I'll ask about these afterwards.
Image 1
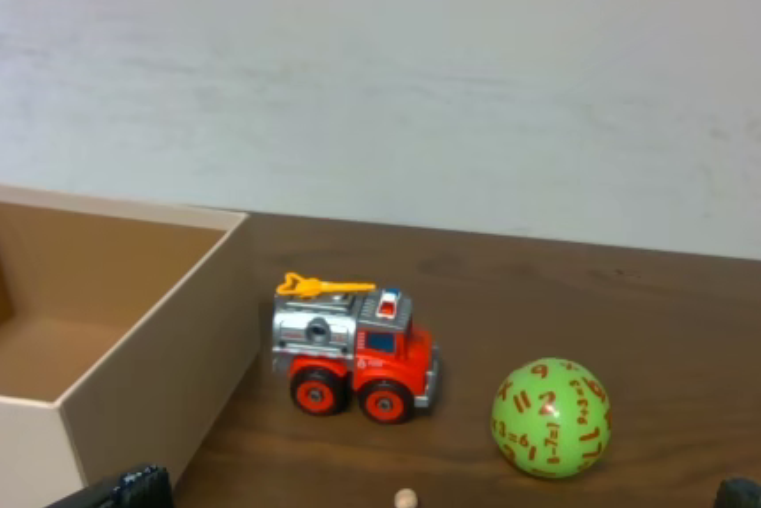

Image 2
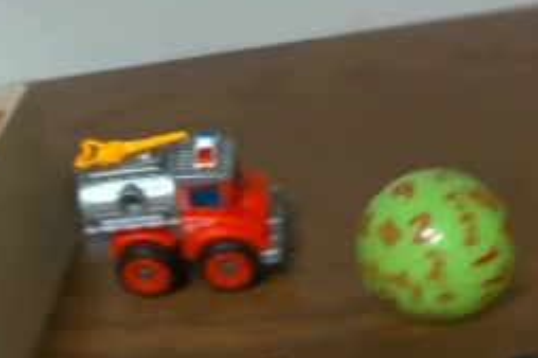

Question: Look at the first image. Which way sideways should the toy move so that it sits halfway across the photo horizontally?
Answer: left

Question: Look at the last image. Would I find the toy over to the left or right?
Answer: left

